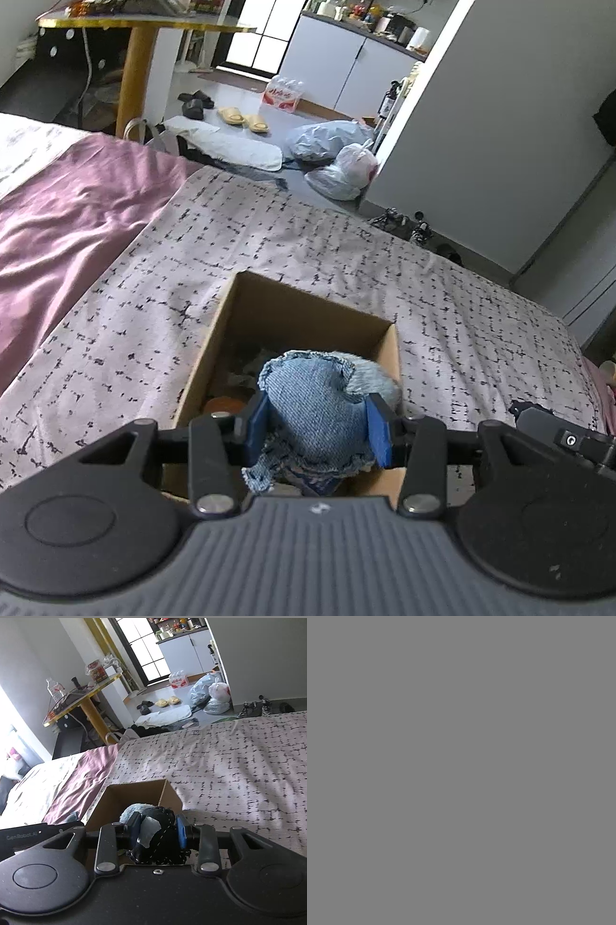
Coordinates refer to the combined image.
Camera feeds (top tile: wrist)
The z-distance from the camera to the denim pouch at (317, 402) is 136mm.
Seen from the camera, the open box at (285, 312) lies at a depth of 312mm.
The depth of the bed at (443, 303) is 524mm.
